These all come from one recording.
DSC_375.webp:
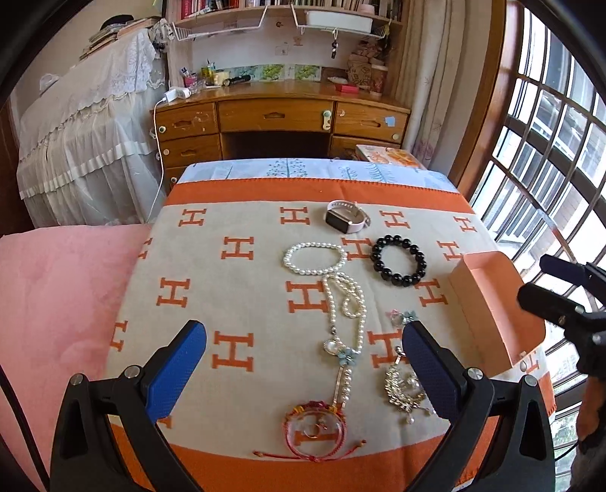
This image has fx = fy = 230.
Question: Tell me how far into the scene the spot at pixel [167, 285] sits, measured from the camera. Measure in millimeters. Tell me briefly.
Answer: 275mm, roughly.

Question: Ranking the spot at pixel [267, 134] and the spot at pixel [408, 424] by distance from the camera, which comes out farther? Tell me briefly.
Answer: The spot at pixel [267, 134] is further away.

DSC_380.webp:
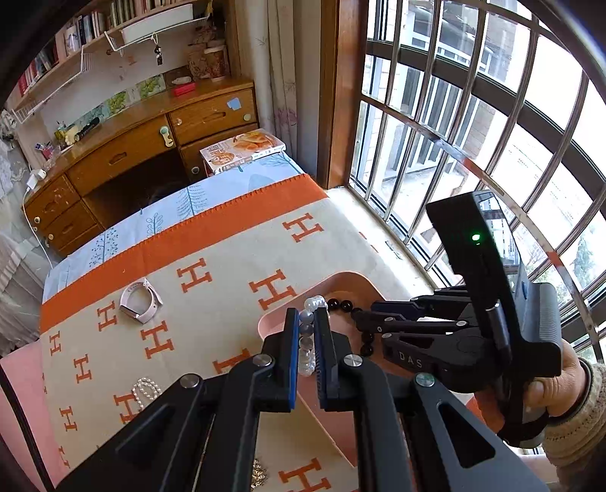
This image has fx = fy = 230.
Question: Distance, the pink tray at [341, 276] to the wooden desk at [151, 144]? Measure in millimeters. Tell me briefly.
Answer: They're about 864mm apart.

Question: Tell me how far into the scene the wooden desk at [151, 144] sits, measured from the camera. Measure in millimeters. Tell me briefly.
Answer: Estimated at 670mm.

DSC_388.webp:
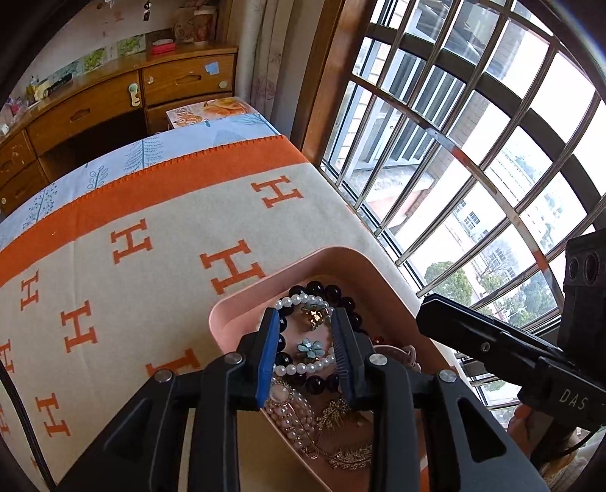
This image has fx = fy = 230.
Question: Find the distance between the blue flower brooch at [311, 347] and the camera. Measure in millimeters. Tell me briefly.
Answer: 167mm.

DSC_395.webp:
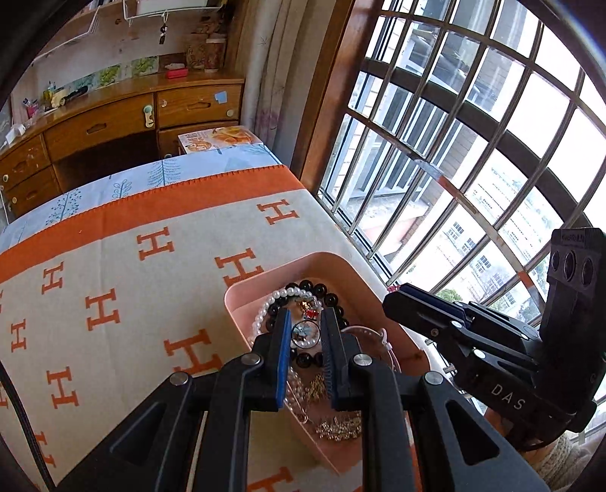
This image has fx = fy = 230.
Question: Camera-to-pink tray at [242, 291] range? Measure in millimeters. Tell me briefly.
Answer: About 206mm from the camera.

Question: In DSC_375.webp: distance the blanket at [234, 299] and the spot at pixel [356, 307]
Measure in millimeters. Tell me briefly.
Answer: They're about 147mm apart.

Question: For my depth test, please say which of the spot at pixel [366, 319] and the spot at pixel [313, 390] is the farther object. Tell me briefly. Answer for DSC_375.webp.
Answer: The spot at pixel [366, 319] is more distant.

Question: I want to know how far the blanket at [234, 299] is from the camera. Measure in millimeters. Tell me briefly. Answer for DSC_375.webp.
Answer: About 272mm.

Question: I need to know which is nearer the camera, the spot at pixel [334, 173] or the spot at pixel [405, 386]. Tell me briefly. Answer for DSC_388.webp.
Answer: The spot at pixel [405, 386] is closest.

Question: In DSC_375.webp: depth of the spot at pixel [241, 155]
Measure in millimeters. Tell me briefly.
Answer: I'd estimate 1070mm.

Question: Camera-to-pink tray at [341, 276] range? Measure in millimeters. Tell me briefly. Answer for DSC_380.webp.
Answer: The pink tray at [341, 276] sits about 256mm away.

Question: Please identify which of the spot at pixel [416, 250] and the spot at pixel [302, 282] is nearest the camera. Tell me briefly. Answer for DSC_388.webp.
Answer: The spot at pixel [302, 282], by the look of it.

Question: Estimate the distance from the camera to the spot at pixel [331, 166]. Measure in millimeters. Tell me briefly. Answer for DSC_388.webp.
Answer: It's 827mm away.

